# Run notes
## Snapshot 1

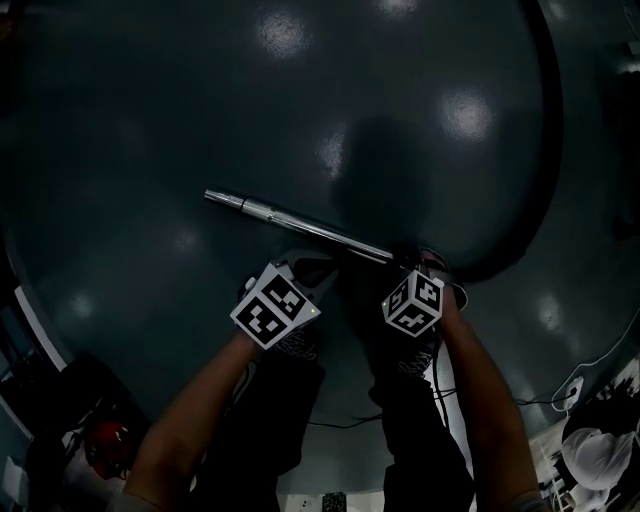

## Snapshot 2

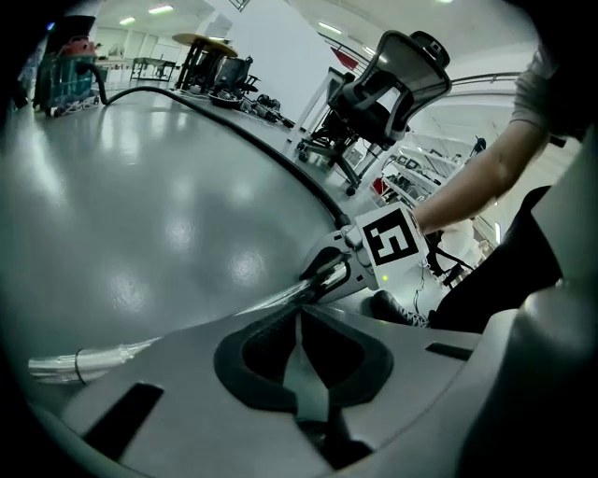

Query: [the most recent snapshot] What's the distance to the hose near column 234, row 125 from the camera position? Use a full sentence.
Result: The camera's distance to the hose near column 234, row 125 comes out to 615 mm.
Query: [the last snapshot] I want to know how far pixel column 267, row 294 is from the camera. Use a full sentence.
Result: Measured from the camera, pixel column 267, row 294 is 238 mm away.
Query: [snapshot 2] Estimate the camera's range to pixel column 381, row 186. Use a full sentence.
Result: Looking through the camera, pixel column 381, row 186 is about 2846 mm away.
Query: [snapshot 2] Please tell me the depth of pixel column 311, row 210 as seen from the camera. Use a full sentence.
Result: The range from the camera to pixel column 311, row 210 is 482 mm.
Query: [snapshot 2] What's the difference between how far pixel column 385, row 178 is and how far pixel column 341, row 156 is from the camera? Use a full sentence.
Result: Behind pixel column 341, row 156, at a greater camera distance, sits pixel column 385, row 178, by 1705 mm.
